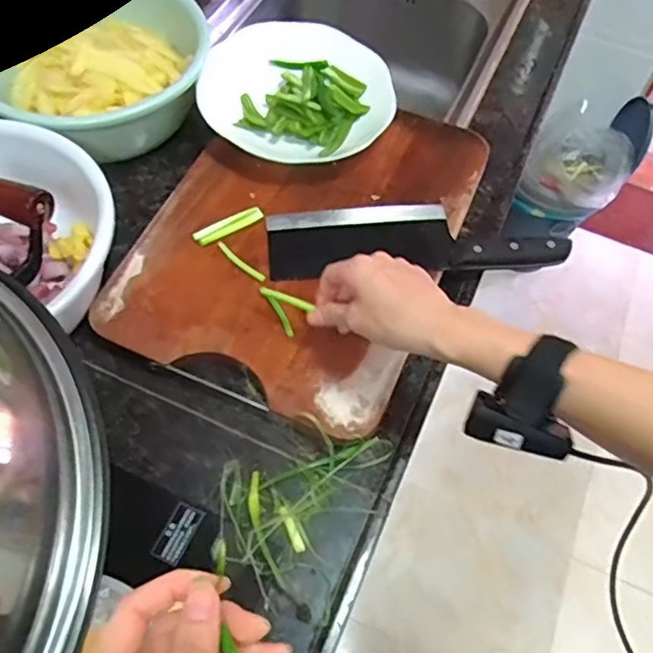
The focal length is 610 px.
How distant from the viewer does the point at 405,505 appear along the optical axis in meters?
1.25

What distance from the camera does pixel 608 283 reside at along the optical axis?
5.231 feet

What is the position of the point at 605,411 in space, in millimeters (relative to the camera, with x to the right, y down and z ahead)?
(162, 50, 352)

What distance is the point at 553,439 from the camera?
1.333ft

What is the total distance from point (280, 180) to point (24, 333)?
0.34 metres

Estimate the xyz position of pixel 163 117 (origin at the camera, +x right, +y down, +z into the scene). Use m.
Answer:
(-0.171, -0.219, 0.635)

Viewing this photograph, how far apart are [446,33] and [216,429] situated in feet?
2.50

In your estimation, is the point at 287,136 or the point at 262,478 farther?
the point at 287,136

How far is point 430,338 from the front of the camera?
0.40 metres

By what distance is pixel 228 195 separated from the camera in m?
0.62

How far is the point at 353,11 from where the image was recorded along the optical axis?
0.97m

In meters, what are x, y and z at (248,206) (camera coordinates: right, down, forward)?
(-0.079, -0.122, 0.616)

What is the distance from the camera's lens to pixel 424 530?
48.62 inches

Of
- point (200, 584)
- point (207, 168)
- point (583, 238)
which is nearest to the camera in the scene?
point (200, 584)

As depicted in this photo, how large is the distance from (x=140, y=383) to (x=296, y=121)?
1.042 ft

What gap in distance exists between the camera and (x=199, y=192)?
0.62m

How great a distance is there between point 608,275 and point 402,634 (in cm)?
104.1

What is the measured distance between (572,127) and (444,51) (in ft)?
1.87

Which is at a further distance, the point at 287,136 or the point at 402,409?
the point at 287,136

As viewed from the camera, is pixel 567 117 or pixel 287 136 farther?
pixel 567 117

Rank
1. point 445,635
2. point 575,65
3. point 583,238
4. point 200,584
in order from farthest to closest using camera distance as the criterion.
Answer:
1. point 583,238
2. point 575,65
3. point 445,635
4. point 200,584

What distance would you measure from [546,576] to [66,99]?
1.17 meters

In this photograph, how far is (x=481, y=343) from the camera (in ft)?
1.27
